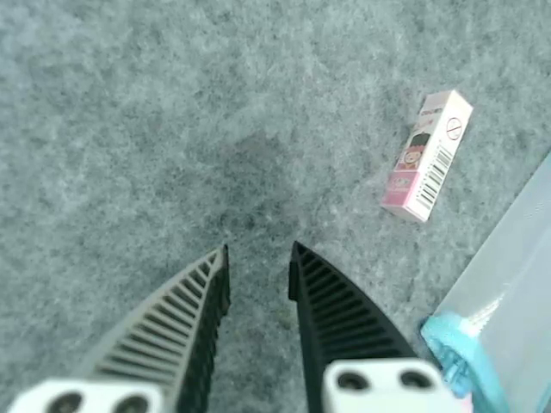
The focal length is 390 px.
> Check whether the distance from the camera to the surface at [126, 114] exceeds 3 in.
Yes.
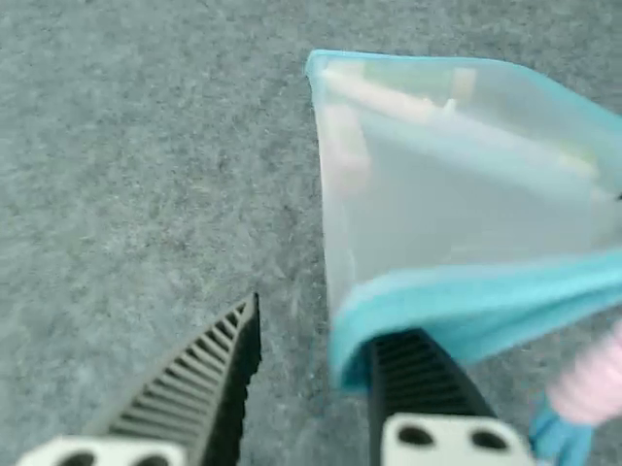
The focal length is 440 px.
> Check whether the distance from the camera to the surface at [189, 326] exceeds 20 in.
No.
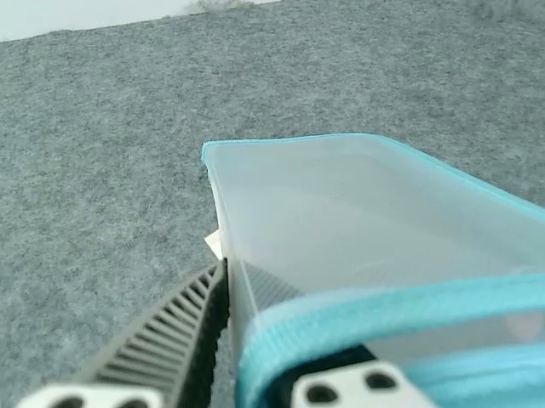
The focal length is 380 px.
> Check whether the distance from the camera to the surface at [375, 161] exceeds 20 in.
No.
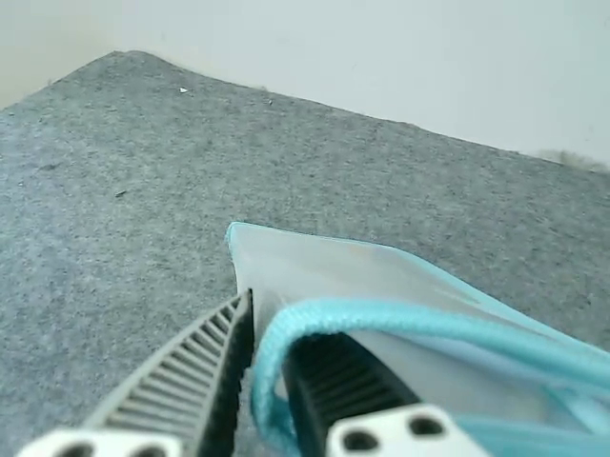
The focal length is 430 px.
> Check whether the distance from the camera to the surface at [133, 249] exceeds 17 in.
No.
